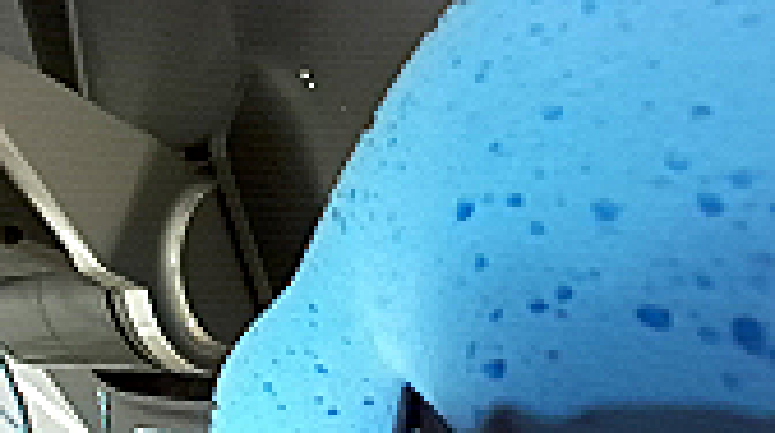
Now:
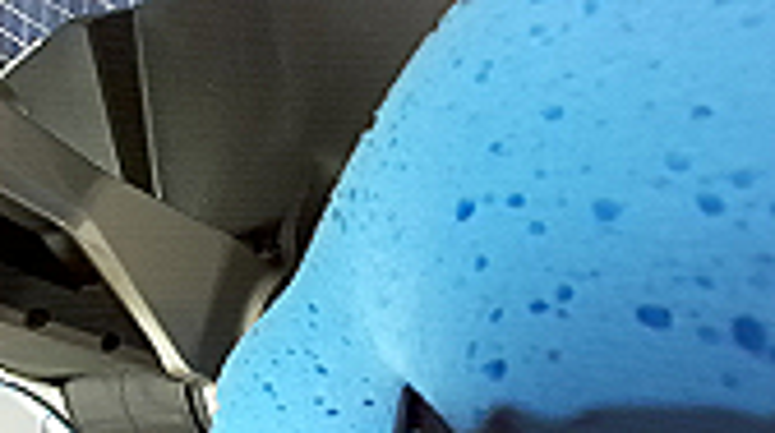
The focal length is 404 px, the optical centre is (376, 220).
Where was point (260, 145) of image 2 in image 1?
[199, 52]
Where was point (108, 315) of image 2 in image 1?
[7, 206]
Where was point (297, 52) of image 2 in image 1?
out of view
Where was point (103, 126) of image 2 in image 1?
[20, 25]
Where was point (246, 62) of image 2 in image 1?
out of view
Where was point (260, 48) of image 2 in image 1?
out of view
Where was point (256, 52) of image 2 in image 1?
out of view
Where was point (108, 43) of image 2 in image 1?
out of view
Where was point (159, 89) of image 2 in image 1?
out of view
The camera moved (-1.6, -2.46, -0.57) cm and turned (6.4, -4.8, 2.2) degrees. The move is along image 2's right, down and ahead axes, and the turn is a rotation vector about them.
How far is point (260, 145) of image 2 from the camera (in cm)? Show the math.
Same point in image 1: (199, 52)
Lens distortion: small
With the camera's turn undone = (199, 52) rotated by (-6.4, 4.8, -2.2) degrees = (239, 113)
Parallax in y = 113 - 145 = -32 px
Pixels from centre = 113 - 220 = -107 px
Depth = (focal length · move down - pixels from centre · move ahead) / parallax = (404 · (-2.46) - (-107) · (-0.57)) / (-32) = (-993.84 - 60.99) / (-32) = -1054.83 / (-32) = 33.0 cm
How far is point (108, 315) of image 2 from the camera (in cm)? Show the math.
Same point in image 1: (7, 206)
Lens distortion: small
With the camera's turn undone = (7, 206) rotated by (-6.4, 4.8, -2.2) degrees = (64, 263)
Parallax in y = 263 - 315 = -52 px
Pixels from centre = 263 - 220 = 43 px
Depth = (focal length · move down - pixels from centre · move ahead) / parallax = (404 · (-2.46) - 43 · (-0.57)) / (-52) = (-993.84 - (-24.51)) / (-52) = -969.33 / (-52) = 18.6 cm
